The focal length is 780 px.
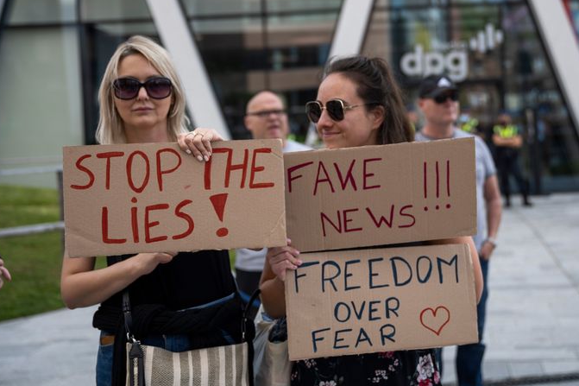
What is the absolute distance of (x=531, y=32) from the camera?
16469 mm

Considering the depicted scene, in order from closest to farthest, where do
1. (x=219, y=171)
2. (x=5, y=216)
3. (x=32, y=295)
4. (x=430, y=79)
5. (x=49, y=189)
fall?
(x=219, y=171), (x=430, y=79), (x=32, y=295), (x=5, y=216), (x=49, y=189)

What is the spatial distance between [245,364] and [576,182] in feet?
51.2

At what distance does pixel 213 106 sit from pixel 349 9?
3.61 m

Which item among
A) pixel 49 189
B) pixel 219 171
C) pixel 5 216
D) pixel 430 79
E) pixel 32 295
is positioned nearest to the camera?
pixel 219 171

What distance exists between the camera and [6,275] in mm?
2557

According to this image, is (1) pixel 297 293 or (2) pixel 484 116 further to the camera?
(2) pixel 484 116

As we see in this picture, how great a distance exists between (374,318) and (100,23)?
54.3 ft

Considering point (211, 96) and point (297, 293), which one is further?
point (211, 96)

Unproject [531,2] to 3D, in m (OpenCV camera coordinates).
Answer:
(5.10, -4.01, 16.39)

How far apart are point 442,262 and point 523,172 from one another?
15.0 m

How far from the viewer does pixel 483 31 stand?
54.2 ft

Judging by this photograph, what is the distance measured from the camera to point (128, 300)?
2270 millimetres

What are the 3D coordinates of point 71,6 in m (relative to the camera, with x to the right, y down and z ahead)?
(-4.96, -4.24, 17.66)

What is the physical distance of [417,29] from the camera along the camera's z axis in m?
16.6

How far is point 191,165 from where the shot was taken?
2102 mm

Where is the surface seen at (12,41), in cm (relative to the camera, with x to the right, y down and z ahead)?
(-638, -348, 1788)

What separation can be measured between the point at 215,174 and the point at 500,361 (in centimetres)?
400

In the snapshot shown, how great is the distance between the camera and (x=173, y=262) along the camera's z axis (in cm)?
233

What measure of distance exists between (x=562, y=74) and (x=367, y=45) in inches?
162

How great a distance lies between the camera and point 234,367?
229 cm

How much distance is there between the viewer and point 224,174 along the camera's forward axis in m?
2.11
